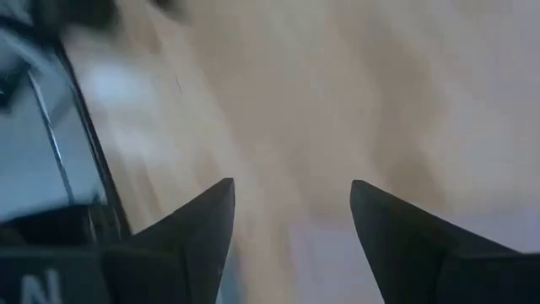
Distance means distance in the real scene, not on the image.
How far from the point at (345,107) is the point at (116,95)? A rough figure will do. Around 44cm, point to point.
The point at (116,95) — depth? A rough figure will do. It's about 52cm away.
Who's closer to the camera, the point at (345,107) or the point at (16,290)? The point at (16,290) is in front.
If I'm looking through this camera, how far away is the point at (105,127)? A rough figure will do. Roughly 53cm from the viewpoint.
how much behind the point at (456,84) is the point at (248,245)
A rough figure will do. Just about 11cm.
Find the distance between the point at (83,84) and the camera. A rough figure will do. Estimated at 58cm.
